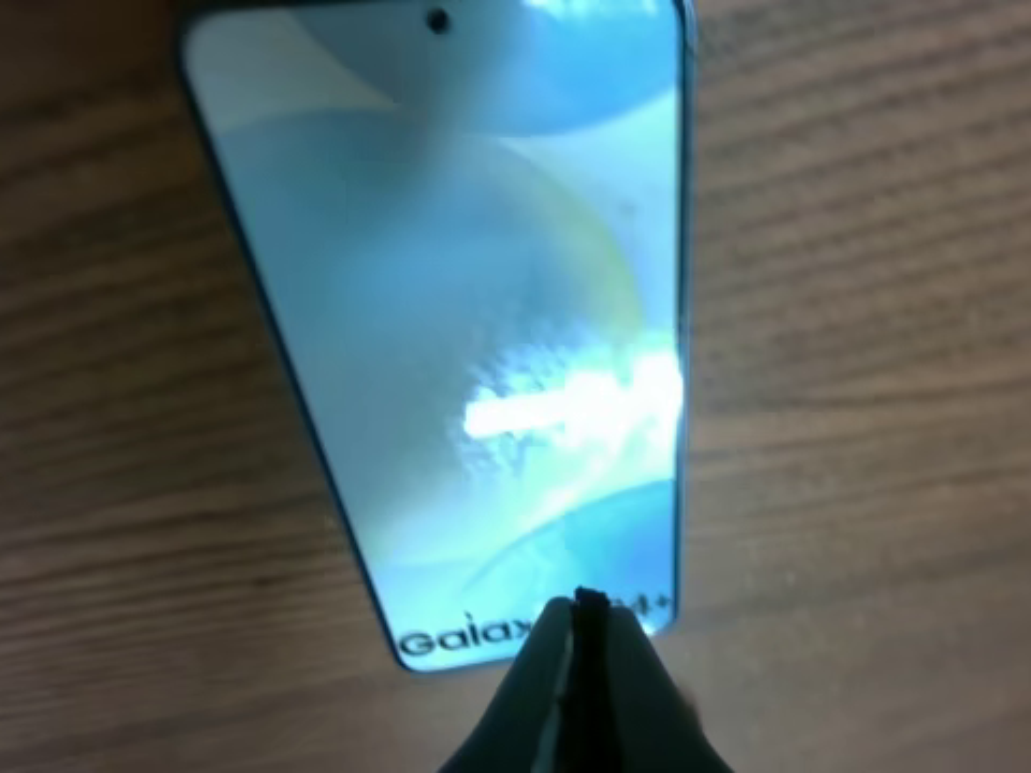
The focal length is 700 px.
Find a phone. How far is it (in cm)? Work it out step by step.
Position in the image: (449, 323)
Opposite edges: (273, 336), (688, 336)
Span in pixels = 688 - 273 = 415 px
Real span ~ 7.5 cm
Depth = focal length * real span / span in pixels = 700 * 7.5 / 415 = 12.7 cm
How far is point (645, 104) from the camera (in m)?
0.11
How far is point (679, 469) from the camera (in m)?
0.16
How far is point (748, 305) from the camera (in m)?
0.15
